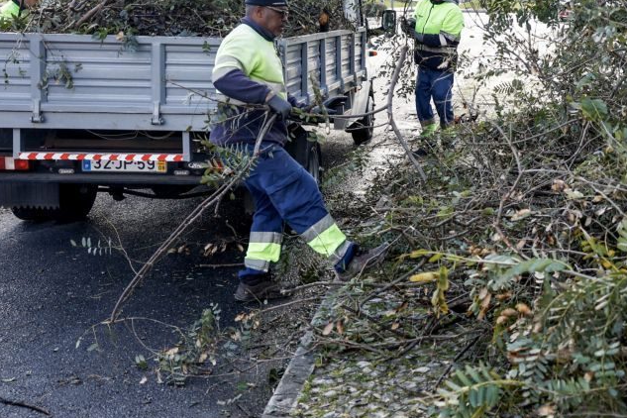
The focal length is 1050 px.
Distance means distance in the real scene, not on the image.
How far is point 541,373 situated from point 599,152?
158 cm

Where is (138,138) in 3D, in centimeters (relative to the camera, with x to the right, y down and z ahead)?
(-123, -50, 744)

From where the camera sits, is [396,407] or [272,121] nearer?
[396,407]

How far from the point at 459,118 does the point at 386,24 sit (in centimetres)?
532

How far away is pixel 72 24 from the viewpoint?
7.63m

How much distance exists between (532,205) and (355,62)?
6.22m

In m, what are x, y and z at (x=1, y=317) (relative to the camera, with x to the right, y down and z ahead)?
(-1.85, 0.64, 6.39)

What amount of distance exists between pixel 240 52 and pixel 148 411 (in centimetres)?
233

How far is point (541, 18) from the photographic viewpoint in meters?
6.40

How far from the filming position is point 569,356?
3046 millimetres

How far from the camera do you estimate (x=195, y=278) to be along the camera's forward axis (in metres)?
7.23

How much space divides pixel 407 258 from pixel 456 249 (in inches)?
15.3

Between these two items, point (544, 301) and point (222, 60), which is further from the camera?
point (222, 60)

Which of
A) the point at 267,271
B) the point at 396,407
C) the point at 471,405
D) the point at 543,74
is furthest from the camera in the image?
the point at 267,271

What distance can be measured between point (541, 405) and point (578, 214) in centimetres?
86

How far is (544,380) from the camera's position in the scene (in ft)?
11.1

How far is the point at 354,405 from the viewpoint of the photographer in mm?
4519

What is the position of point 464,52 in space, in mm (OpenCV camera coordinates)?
(1064, -1104, 7339)

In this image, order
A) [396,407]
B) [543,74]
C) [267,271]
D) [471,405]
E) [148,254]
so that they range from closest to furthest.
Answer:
[471,405], [396,407], [543,74], [267,271], [148,254]

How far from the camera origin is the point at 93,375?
5.41 m

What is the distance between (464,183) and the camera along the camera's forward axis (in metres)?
5.49

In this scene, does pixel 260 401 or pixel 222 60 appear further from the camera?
pixel 222 60

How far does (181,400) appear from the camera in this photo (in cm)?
508
